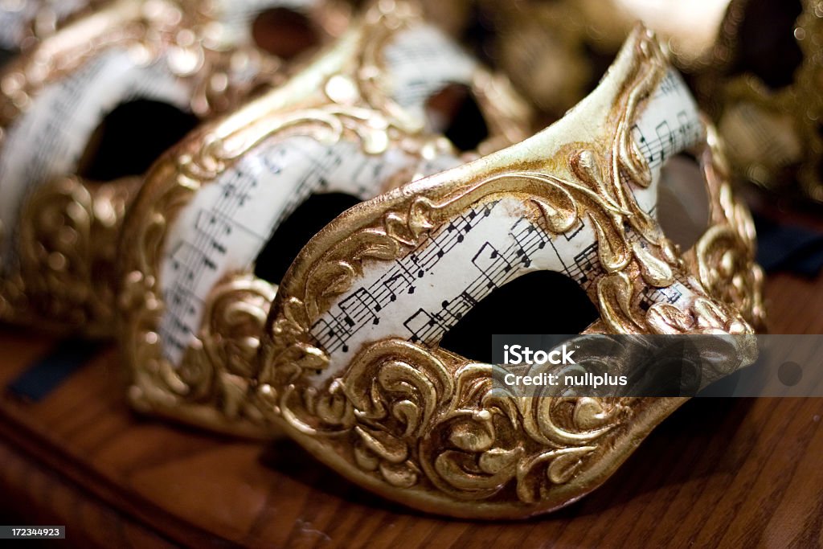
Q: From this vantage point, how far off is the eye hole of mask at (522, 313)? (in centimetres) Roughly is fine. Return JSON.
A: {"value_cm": 40}
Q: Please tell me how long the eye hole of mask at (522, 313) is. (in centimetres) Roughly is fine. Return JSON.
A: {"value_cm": 4}
